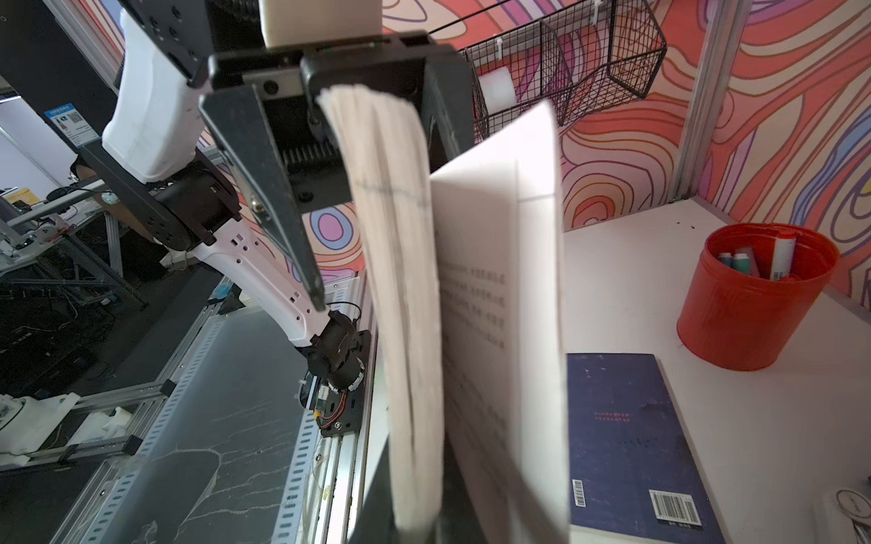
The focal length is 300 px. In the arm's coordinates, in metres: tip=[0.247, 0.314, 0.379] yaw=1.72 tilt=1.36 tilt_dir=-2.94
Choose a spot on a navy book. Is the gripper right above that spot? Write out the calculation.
Navy book: at (639, 493)
Going straight down, the gripper lands: below the image
Gap right in the image ~ 0.171 m
Gap up in the image ~ 0.081 m
Image right, in the arm's axes = (cos(yaw), sin(yaw)) = (cos(1.72), sin(1.72)) = (-0.149, 0.989)
Image up, in the arm's axes = (-sin(yaw), cos(yaw)) = (-0.989, -0.149)
Move = gap right * image right + gap up * image up = 0.171 * (-0.149, 0.989) + 0.081 * (-0.989, -0.149) = (-0.106, 0.157) m
Target = tip + move = (0.247, 0.314) + (-0.106, 0.157) = (0.141, 0.471) m
Distance to move = sqrt((-0.106)**2 + 0.157**2) = 0.189 m
Lined up (within 0.02 m)? 0.189 >= 0.02, so no
